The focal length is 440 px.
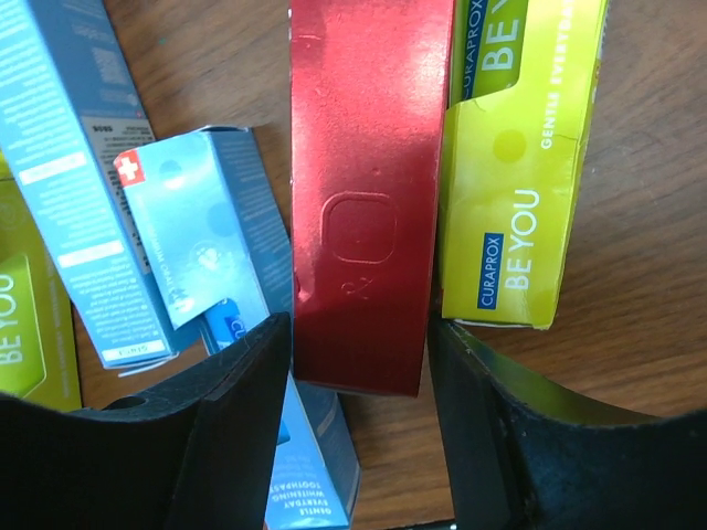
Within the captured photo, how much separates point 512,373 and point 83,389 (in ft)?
0.719

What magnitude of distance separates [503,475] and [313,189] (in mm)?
80

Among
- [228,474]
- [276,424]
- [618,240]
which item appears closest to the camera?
[228,474]

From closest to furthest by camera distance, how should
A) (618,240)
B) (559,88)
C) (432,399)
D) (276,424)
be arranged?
(559,88) < (276,424) < (618,240) < (432,399)

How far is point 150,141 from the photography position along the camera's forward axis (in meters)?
0.166

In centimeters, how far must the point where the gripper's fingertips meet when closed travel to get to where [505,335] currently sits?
6.2

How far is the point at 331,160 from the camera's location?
113 mm

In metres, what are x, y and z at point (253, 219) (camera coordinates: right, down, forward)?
(-0.038, -0.018, 0.150)

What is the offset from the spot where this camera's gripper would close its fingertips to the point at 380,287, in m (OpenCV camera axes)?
(0.006, -0.014, -0.028)

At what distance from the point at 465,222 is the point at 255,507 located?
92mm

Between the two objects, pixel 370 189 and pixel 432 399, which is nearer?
pixel 370 189

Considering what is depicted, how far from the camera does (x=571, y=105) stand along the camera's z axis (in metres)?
0.110

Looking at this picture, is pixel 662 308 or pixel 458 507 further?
pixel 662 308

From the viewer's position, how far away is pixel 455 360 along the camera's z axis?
11.2 cm

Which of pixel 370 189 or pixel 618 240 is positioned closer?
pixel 370 189

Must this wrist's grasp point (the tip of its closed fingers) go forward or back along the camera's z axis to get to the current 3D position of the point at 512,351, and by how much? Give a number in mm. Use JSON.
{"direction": "forward", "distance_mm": 23}

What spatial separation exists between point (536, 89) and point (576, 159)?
0.069ft

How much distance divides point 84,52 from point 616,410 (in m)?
0.180

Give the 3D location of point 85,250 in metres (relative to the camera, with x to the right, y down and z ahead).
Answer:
(-0.096, -0.008, 0.150)

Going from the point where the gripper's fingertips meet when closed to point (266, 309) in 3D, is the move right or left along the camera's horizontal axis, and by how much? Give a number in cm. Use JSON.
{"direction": "left", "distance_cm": 3.2}

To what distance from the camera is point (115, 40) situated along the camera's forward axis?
0.157 m

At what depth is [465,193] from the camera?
122mm

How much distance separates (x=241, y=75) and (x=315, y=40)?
6.5cm

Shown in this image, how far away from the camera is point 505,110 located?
11.4 centimetres

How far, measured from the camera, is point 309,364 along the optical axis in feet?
0.432

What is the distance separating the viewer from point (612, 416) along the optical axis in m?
0.065

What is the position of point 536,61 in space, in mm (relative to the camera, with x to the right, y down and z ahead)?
(44, -53, 109)
